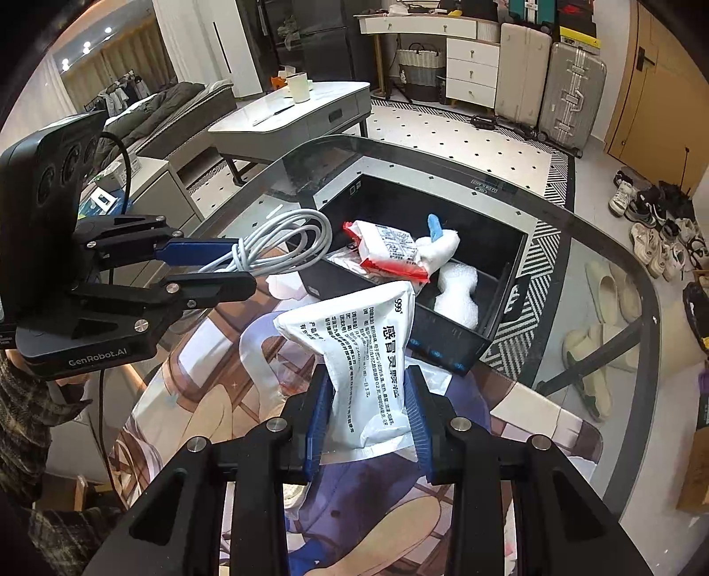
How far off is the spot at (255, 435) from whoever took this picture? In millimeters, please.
72
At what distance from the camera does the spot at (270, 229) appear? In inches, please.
5.6
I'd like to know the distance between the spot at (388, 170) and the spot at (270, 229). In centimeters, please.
34.9
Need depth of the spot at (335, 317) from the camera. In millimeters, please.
120
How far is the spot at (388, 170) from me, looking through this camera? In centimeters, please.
42.3
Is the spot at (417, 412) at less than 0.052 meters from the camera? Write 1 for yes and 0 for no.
0
